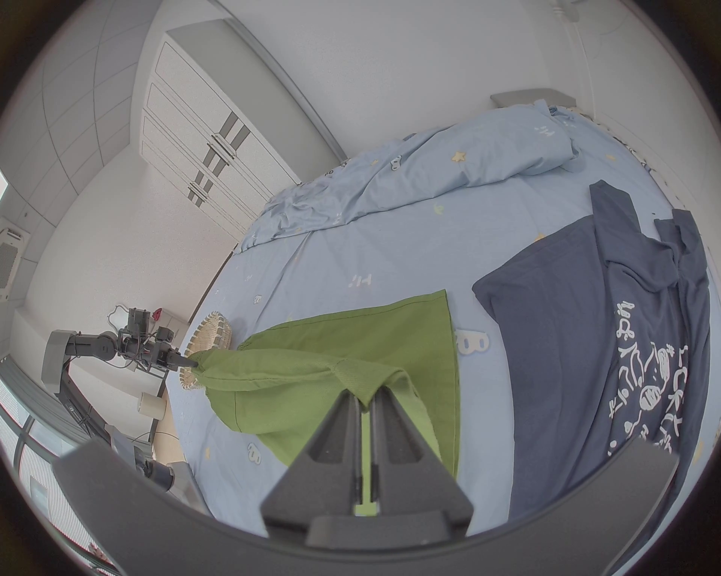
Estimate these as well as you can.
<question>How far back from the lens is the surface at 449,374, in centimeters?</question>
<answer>approx. 20.8 cm</answer>
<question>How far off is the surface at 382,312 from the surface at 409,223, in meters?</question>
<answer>approx. 0.218 m</answer>
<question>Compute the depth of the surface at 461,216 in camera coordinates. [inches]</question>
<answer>approx. 13.5 in</answer>
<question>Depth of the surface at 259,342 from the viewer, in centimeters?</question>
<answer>approx. 43.9 cm</answer>
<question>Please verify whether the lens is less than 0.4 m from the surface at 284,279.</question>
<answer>nope</answer>
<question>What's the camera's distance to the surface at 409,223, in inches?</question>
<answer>approx. 16.2 in</answer>
